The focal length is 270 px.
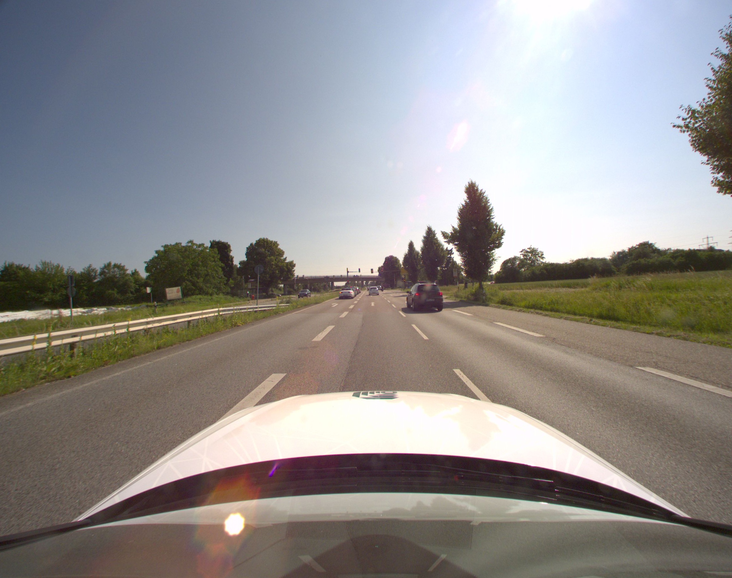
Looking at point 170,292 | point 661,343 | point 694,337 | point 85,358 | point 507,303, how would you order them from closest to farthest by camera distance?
point 85,358
point 661,343
point 694,337
point 507,303
point 170,292

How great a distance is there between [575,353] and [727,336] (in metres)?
5.47

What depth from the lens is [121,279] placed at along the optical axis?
72.7m

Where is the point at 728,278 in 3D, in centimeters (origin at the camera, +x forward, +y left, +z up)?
(1302, -1700, 44)

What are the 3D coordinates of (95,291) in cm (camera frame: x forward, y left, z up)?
(6896, 6936, -98)

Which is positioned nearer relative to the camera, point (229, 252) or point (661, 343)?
point (661, 343)

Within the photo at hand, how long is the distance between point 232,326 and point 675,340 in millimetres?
14278

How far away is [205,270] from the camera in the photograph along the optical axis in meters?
47.1

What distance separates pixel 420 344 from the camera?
23.1 ft

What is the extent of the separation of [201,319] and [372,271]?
70.1 m

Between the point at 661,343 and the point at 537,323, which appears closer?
the point at 661,343

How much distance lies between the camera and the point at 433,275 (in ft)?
153

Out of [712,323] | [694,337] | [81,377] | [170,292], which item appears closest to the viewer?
[81,377]

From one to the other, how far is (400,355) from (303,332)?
456 cm

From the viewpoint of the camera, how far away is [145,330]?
26.6 ft

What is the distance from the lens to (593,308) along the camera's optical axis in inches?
502

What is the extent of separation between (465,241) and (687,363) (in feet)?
76.1

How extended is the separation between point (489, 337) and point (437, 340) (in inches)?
62.5

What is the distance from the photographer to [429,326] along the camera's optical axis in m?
10.3

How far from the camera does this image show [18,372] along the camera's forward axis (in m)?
4.62

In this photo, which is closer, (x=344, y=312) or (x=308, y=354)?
(x=308, y=354)

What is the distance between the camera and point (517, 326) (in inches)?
384

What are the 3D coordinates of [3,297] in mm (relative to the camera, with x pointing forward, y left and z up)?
(60266, 80887, -2118)
